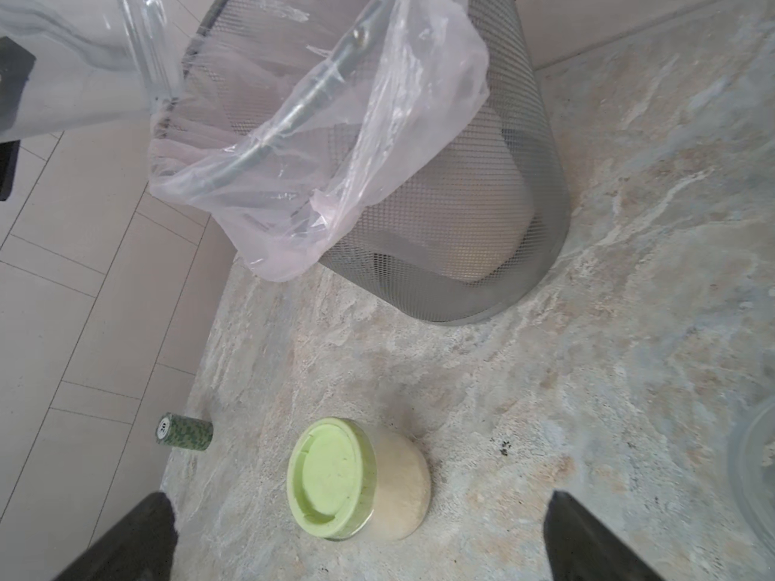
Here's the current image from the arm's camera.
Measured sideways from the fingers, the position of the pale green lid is 1.7cm left.
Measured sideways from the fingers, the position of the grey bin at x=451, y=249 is 8.0cm right.
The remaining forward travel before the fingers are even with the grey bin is 24.7cm.
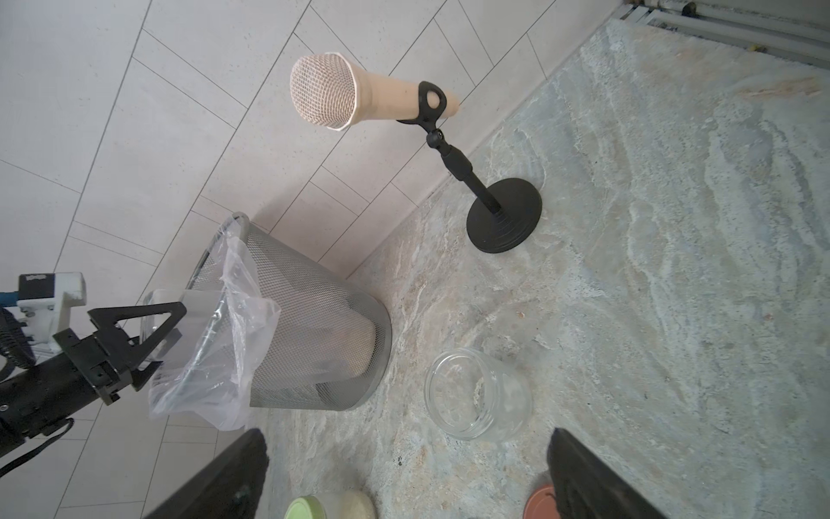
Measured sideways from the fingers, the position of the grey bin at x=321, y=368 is 12.5cm left.
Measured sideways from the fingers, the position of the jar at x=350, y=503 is 7.3cm left.
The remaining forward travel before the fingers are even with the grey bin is 27.1cm.
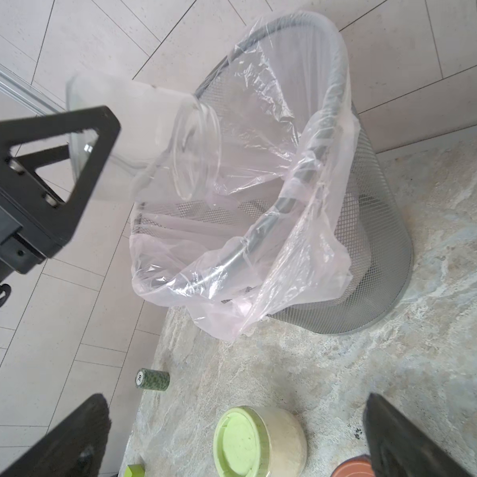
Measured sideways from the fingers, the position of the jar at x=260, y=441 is 3.2cm right.
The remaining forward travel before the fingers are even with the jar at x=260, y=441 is 12.0cm.
